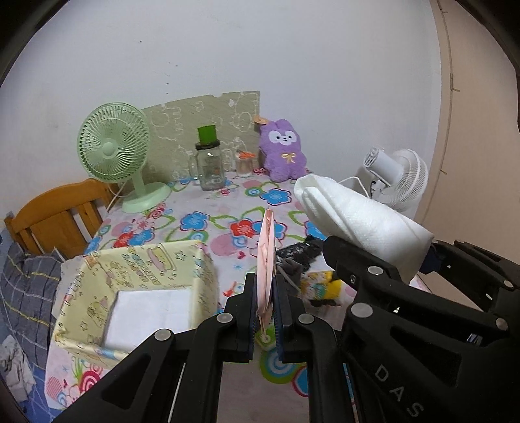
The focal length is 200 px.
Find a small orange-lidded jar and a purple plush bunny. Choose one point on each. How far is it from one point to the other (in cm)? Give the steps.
Small orange-lidded jar: pixel (244, 162), depth ≈ 61.6 cm
Purple plush bunny: pixel (282, 153), depth ≈ 58.3 cm
Gap in the image plane ≈ 12.1 cm
Depth gap = 61.6 - 58.3 = 3.3 cm
Straight-line distance = sqrt(gap in the image plane^2 + depth gap^2) = sqrt(12.1^2 + 3.3^2) = 12.5 cm
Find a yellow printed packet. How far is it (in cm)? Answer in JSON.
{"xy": [325, 284], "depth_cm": 24.6}
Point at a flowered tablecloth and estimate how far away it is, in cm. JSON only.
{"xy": [208, 225], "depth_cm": 44.1}
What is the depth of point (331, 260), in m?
0.111
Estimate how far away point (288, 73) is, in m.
0.538
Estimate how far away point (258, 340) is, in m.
0.213
